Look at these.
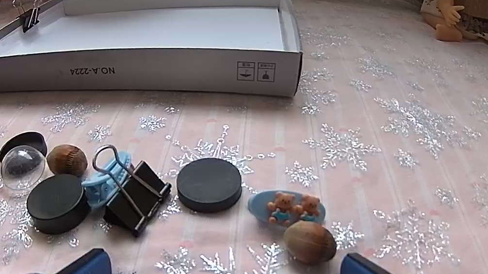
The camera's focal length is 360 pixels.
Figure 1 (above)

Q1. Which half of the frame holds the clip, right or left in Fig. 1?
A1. left

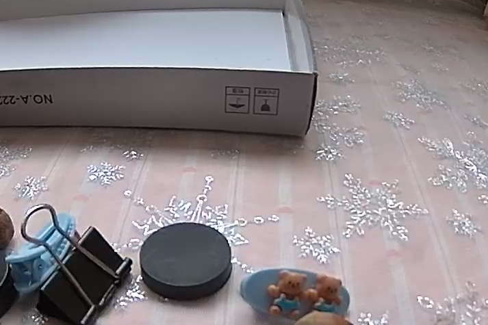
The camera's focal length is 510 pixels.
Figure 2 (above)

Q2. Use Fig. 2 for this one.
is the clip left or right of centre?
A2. left

